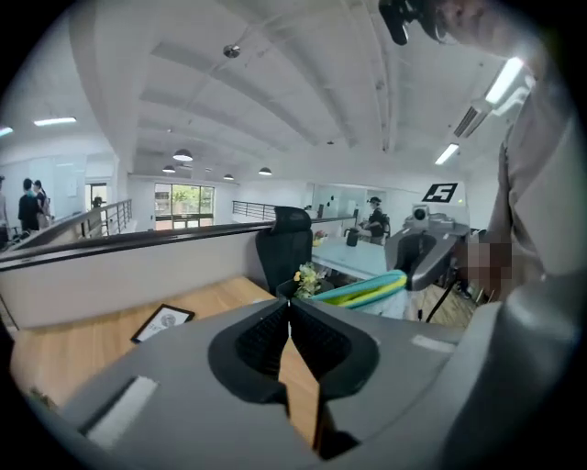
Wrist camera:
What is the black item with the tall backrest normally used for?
Sitting on

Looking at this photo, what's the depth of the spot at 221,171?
~5.84 m.

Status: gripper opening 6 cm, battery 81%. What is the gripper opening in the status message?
6 cm

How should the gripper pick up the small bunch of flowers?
Grip it gently by the stems so the petals aren't crushed.

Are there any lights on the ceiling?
Yes, there are several lights on the ceiling.

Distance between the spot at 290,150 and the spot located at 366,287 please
~6.59 m.

